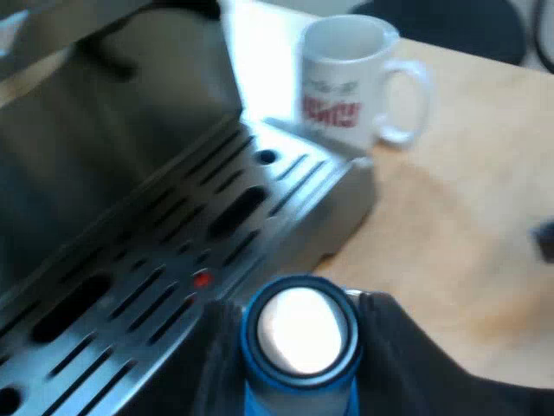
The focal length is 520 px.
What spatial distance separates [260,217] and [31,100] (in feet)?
0.493

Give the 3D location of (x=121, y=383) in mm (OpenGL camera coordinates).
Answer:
(-84, -84, -273)

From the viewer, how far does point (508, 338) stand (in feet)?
1.107

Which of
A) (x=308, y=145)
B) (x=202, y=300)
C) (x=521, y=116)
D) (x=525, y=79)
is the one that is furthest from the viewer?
(x=525, y=79)

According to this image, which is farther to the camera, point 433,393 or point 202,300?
point 202,300

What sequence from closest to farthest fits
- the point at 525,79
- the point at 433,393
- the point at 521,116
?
the point at 433,393, the point at 521,116, the point at 525,79

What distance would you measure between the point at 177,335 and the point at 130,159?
134 mm

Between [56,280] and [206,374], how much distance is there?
271 mm

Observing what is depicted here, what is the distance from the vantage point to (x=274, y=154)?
0.399 metres

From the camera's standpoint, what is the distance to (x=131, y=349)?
0.286 metres

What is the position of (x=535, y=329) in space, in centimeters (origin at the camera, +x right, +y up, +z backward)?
(16.1, -7.0, -34.0)

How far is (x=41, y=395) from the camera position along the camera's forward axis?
271mm

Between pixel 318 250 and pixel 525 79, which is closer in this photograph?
pixel 318 250

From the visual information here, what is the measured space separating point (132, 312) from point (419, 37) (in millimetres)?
851

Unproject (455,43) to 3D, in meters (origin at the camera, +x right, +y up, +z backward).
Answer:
(0.310, 0.321, -0.957)

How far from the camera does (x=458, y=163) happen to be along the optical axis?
460 millimetres

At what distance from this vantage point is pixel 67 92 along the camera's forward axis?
0.993 feet

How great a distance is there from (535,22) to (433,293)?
109.9cm

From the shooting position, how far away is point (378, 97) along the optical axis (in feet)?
1.457

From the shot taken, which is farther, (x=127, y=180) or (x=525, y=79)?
(x=525, y=79)

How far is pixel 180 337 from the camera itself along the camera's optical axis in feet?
0.949

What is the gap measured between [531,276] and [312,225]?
0.525ft

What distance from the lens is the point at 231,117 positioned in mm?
433
